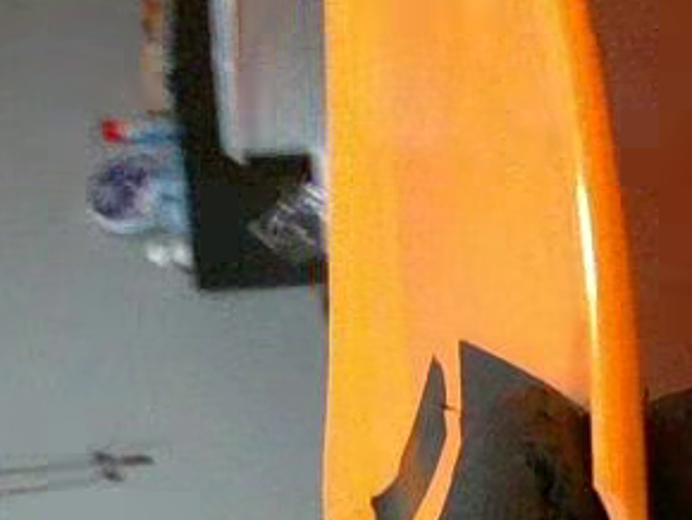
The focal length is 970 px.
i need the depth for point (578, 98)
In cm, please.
7 cm.

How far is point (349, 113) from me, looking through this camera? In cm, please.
I'd say 21 cm.

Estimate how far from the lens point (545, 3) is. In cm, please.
7 cm.

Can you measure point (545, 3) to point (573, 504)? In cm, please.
I get 4 cm.

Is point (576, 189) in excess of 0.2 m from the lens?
no

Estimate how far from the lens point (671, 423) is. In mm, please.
Point (671, 423) sits about 74 mm away.

